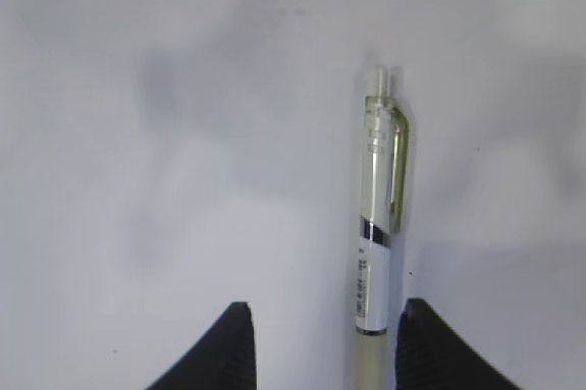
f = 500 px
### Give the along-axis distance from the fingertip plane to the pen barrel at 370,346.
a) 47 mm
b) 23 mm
a)

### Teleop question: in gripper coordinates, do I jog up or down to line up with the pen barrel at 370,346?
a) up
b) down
b)

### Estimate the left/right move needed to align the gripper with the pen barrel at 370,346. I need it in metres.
Right: 0.018 m.

